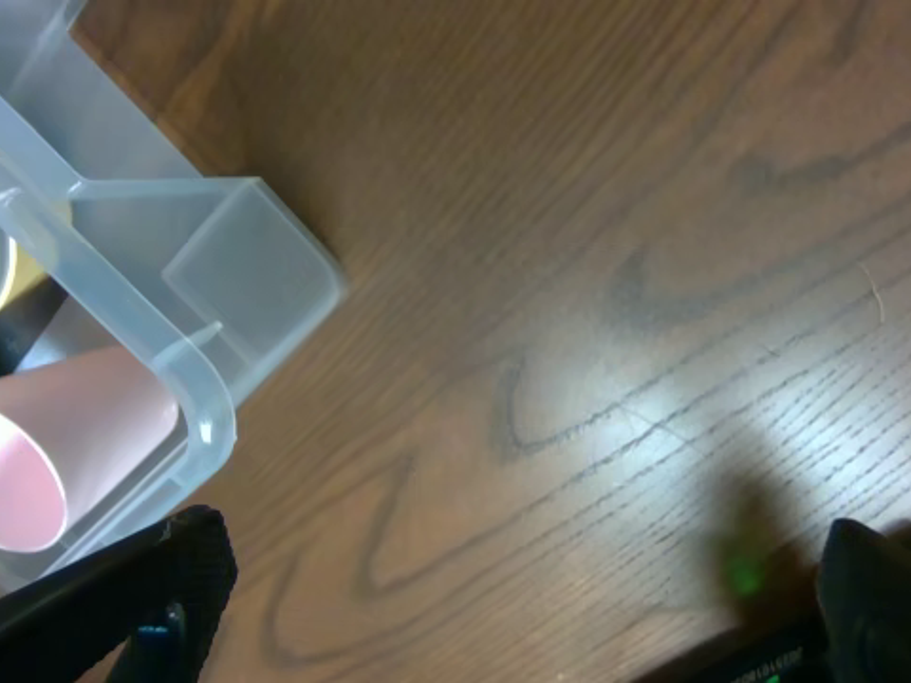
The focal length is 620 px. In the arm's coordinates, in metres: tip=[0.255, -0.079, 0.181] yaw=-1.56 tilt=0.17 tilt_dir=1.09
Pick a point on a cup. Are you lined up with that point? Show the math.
Cup: pixel (35, 439)
Spot straight below the gripper: (582, 269)
Gap right in the picture ≈ -0.198 m
Gap up in the picture ≈ -0.049 m
Picture right, in the arm's axes = (cos(yaw), sin(yaw)) = (cos(-1.56), sin(-1.56)) = (0.011, -1.000)
Picture up, in the arm's axes = (-sin(yaw), cos(yaw)) = (1.000, 0.011)
Move = gap right × picture right + gap up × picture up = -0.198 × (0.011, -1.000) + (-0.049) × (1.000, 0.011) = (-0.051, 0.197) m
Goal = tip + move = (0.255, -0.079) + (-0.051, 0.197) = (0.204, 0.118) m
Length of the move = √((-0.051)² + 0.197²) = 0.203 m
Lined up (within 0.02 m)? 0.203 ≥ 0.02, so no
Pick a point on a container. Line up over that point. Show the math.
Container: pixel (186, 258)
Spot straight below the gripper: (582, 269)
Gap right in the picture ≈ -0.193 m
Gap up in the picture ≈ -0.001 m
Picture right, in the arm's axes = (cos(yaw), sin(yaw)) = (cos(-1.56), sin(-1.56)) = (0.011, -1.000)
Picture up, in the arm's axes = (-sin(yaw), cos(yaw)) = (1.000, 0.011)
Move = gap right × picture right + gap up × picture up = -0.193 × (0.011, -1.000) + (-0.001) × (1.000, 0.011) = (-0.003, 0.193) m
Goal = tip + move = (0.255, -0.079) + (-0.003, 0.193) = (0.252, 0.114) m
Length of the move = √((-0.003)² + 0.193²) = 0.193 m
Lined up before the move (within 0.02 m)? 0.193 ≥ 0.02, so no
